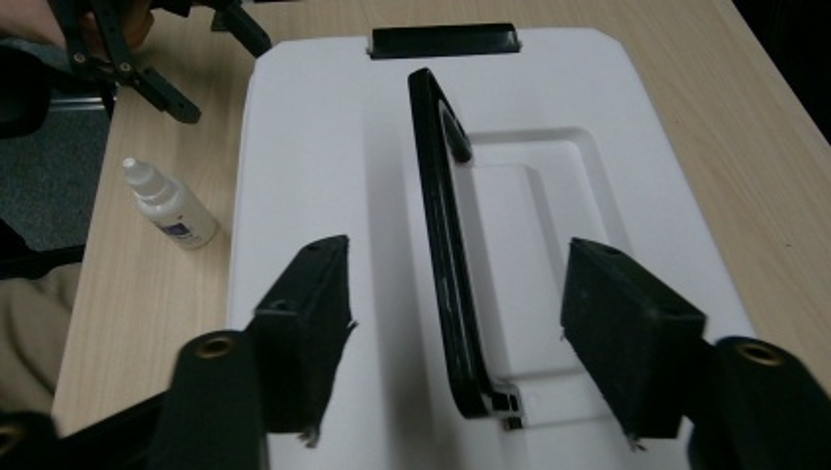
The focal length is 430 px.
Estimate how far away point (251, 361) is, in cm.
6.1
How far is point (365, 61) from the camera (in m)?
0.191
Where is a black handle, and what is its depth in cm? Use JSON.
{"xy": [487, 396], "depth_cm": 11.0}
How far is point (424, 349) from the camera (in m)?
0.134
